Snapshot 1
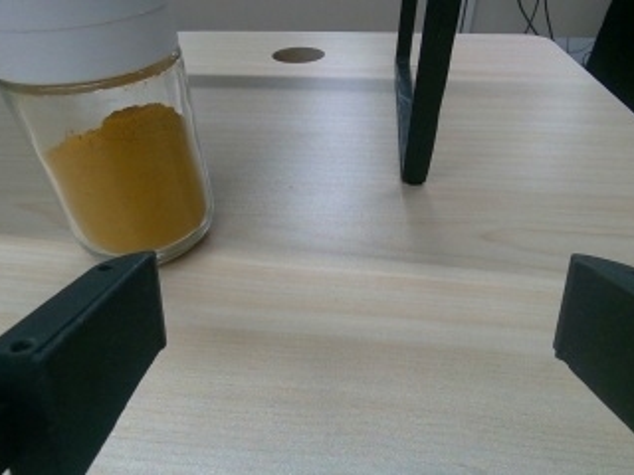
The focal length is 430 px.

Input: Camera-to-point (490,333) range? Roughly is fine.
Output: Somewhere near 6 inches.
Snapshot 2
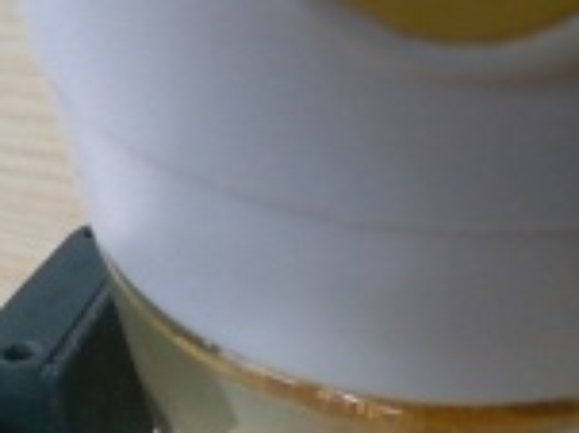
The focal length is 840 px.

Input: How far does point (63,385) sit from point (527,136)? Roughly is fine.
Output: They're about 2 inches apart.
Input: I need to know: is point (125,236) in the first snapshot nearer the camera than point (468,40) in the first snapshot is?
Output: yes
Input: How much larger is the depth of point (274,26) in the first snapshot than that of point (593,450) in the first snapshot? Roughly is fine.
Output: By about 60 inches.
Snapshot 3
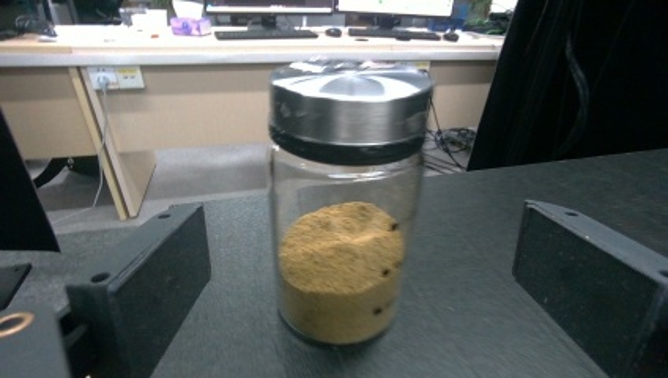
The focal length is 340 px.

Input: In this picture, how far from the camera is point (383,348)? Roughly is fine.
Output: About 9 inches.
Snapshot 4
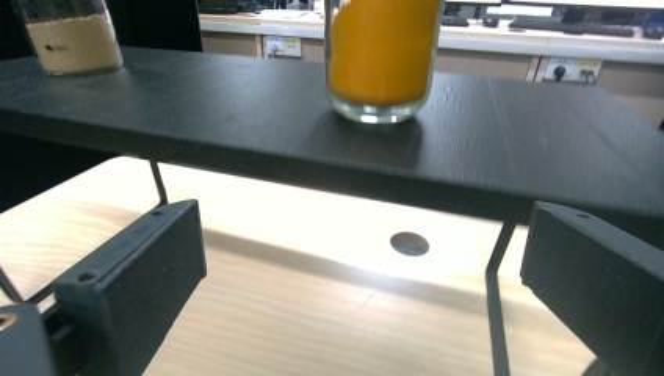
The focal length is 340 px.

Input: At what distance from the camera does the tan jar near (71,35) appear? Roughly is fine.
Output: Roughly 11 inches.
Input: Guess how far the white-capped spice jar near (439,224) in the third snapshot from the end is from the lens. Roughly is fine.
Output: It's 2 inches away.
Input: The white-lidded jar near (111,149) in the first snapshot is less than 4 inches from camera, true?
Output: no
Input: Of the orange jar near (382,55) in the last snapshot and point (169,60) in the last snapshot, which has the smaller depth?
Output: Pretty sure it's the orange jar near (382,55) in the last snapshot.
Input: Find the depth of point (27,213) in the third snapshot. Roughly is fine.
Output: 45 inches.
